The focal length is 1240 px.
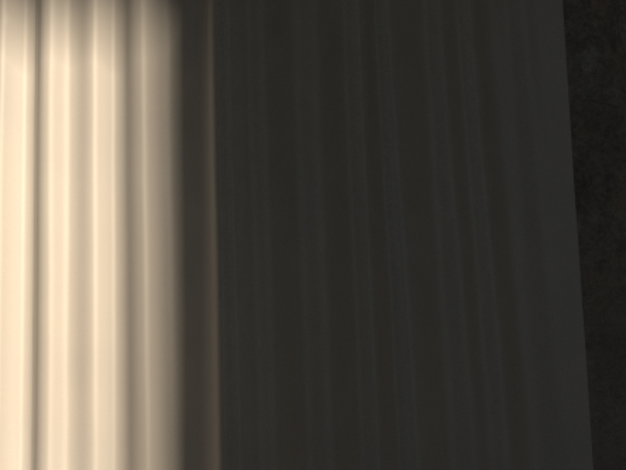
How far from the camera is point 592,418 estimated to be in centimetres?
546

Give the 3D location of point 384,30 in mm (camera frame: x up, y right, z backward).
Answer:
(921, 334, -5888)

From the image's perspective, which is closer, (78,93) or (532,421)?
(532,421)

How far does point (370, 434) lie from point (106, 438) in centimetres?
109

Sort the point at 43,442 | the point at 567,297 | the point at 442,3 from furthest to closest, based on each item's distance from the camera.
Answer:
1. the point at 442,3
2. the point at 567,297
3. the point at 43,442

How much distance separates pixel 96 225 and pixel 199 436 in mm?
1006

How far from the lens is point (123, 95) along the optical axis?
18.8ft

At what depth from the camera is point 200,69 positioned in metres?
5.78

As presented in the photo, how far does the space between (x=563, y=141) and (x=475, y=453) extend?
1519 millimetres

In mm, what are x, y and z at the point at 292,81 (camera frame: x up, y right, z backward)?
(670, -82, -5742)

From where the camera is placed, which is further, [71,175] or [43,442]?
[71,175]

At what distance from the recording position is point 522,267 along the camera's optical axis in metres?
5.49

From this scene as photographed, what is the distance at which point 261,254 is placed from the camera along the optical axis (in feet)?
18.0

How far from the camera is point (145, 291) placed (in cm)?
536

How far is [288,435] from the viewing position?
17.1 ft

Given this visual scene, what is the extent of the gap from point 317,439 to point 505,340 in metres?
0.94

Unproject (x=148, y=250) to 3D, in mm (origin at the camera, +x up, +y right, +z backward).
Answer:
(-75, -690, -5425)

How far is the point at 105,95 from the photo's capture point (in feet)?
18.7

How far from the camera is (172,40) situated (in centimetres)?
583

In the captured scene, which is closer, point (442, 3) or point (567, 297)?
point (567, 297)

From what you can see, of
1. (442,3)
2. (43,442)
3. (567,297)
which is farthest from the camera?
(442,3)

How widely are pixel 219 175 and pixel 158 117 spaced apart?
15.9 inches

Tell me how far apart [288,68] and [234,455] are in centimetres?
176
